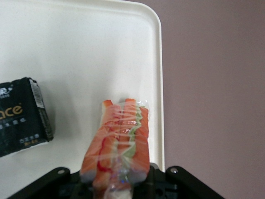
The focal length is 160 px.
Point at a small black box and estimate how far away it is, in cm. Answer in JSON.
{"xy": [23, 118], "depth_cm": 16.2}
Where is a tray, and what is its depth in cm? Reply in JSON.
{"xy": [82, 50], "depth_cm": 21.2}
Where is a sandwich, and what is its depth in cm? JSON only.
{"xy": [120, 141], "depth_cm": 11.4}
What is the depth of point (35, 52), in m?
0.199
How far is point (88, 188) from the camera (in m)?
0.084
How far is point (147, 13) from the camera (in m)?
0.230
